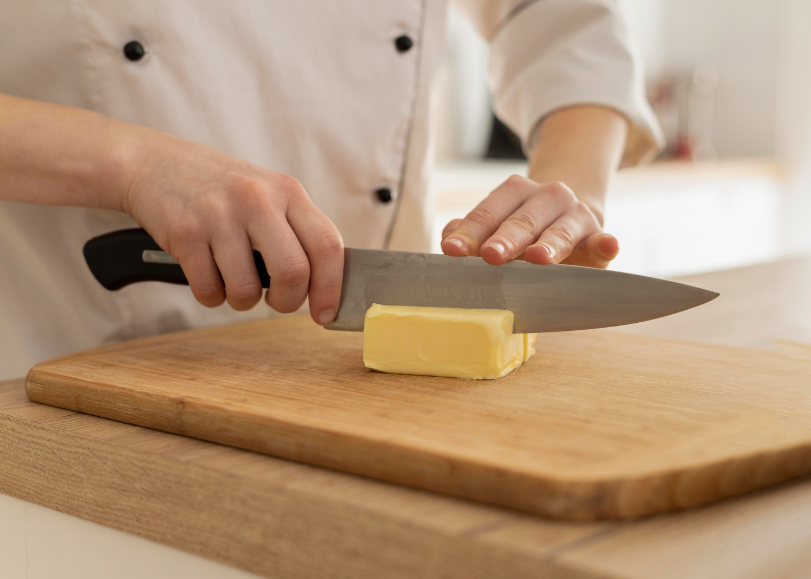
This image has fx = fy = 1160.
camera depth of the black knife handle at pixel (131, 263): 613 millimeters.
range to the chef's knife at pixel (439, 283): 581 millimeters.
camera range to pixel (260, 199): 558 millimeters.
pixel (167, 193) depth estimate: 569 millimeters.
